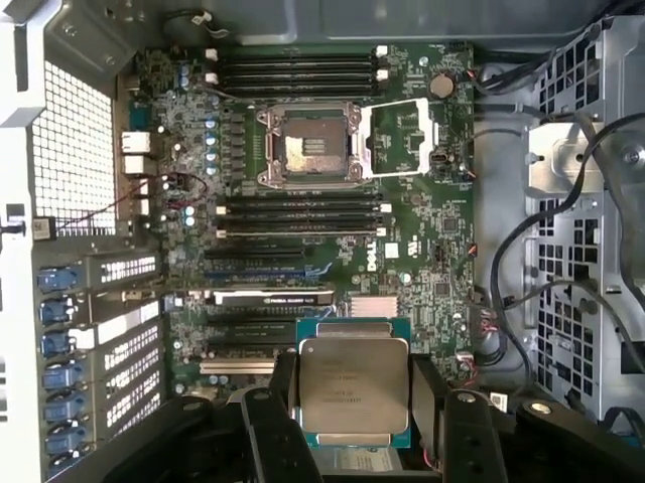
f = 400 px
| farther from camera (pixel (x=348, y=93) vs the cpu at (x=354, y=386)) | Pixel (x=348, y=93) |
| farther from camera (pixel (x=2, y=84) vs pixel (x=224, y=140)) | Pixel (x=224, y=140) |
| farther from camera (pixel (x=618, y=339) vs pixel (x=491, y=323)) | Pixel (x=491, y=323) |
